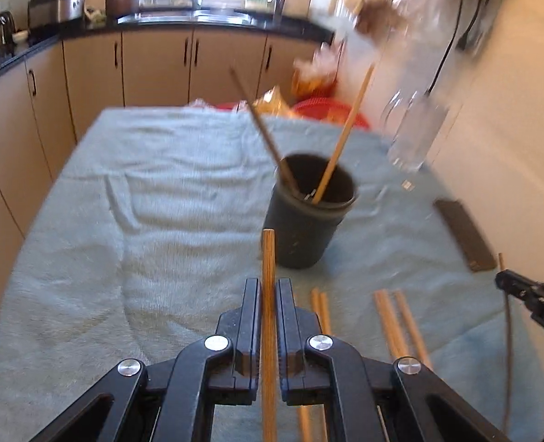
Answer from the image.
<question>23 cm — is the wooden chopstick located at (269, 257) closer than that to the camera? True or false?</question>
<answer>true</answer>
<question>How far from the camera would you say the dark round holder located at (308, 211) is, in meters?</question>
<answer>0.243 m</answer>
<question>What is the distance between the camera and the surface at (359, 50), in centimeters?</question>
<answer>99.6 cm</answer>
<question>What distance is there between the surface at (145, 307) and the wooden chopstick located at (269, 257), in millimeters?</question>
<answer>168 mm</answer>
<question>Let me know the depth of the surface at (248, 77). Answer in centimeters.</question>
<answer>132.7 cm</answer>
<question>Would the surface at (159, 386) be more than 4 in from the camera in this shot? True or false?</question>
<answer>false</answer>
